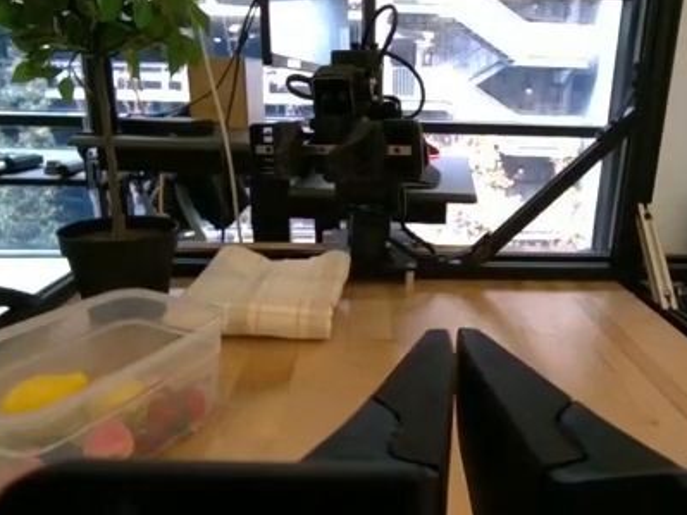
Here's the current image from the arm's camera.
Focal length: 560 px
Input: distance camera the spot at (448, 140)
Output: 320.5cm.
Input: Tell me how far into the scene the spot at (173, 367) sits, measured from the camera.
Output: 38.5cm.
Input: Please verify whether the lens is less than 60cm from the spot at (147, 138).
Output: No.
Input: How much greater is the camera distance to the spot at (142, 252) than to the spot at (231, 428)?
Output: 16.0cm.
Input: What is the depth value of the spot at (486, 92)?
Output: 310.8cm.
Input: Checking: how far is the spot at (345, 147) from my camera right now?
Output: 56.4cm.
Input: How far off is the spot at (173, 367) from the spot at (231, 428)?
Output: 8.2cm.
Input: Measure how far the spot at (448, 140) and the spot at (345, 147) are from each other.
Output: 277.1cm.
